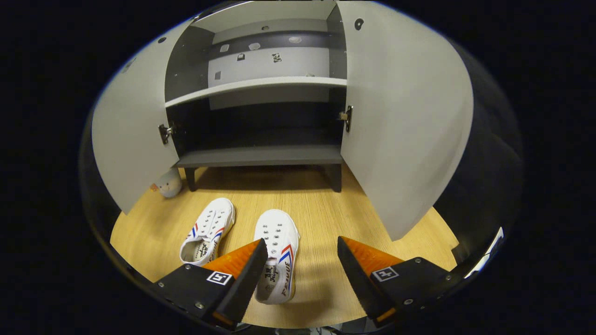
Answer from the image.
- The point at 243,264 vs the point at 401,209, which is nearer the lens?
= point at 243,264
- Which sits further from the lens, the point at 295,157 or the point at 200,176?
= point at 200,176
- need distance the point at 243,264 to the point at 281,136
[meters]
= 0.429
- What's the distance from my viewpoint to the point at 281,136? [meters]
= 0.463
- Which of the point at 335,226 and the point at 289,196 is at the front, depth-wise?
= point at 335,226
